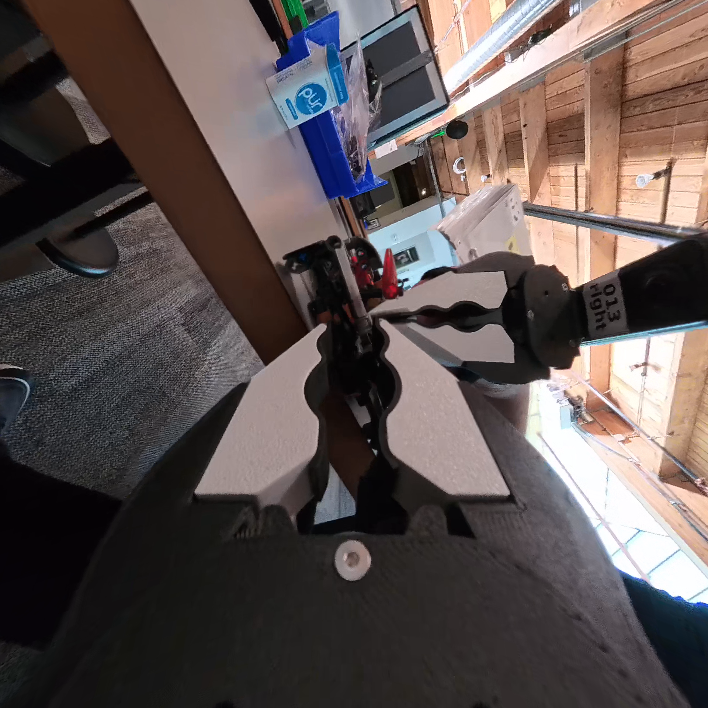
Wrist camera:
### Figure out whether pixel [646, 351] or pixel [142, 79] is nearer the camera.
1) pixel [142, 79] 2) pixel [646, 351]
1

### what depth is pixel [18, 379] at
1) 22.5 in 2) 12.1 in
1

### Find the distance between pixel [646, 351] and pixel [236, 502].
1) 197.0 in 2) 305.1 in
1

